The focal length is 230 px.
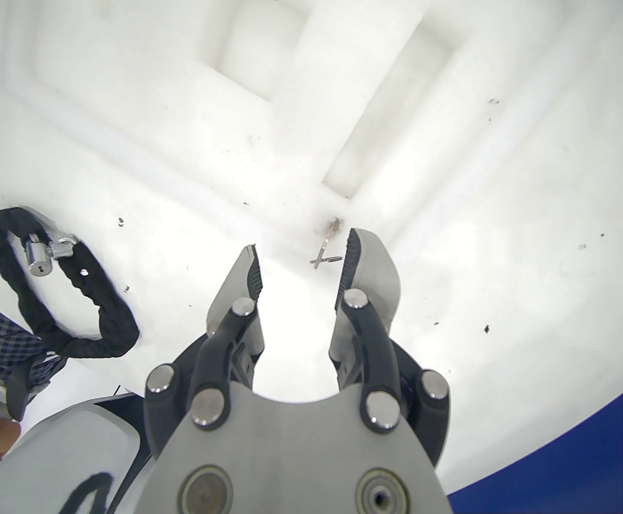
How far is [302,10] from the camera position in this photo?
11.5 cm

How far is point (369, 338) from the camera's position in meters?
0.073

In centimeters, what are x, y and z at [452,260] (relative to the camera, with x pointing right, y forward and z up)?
(11.9, 18.1, -1.2)

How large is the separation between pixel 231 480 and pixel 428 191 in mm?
154

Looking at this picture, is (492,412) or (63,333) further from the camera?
(63,333)

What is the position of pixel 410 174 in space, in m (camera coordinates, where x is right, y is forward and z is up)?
(0.063, 0.136, 0.042)

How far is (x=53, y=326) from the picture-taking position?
300mm

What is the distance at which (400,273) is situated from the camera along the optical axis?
0.192 meters

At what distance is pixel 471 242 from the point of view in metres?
0.172

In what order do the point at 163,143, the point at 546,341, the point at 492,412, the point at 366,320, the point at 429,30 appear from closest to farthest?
the point at 366,320 < the point at 429,30 < the point at 163,143 < the point at 546,341 < the point at 492,412

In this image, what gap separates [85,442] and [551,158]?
26.33 inches

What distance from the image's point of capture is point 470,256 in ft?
0.581

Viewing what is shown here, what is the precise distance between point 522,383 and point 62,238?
0.502 meters

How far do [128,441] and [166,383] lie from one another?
500 millimetres

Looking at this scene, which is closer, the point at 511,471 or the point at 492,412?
the point at 492,412

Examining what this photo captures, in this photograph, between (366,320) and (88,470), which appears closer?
(366,320)

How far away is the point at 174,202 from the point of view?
201 mm

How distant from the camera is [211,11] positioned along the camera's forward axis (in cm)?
12.2

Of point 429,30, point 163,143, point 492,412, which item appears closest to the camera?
point 429,30

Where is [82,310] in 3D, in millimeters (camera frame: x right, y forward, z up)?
(-287, 284, -85)

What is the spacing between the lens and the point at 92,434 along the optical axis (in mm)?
346

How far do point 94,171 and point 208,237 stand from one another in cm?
12.0

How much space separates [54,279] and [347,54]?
0.396m
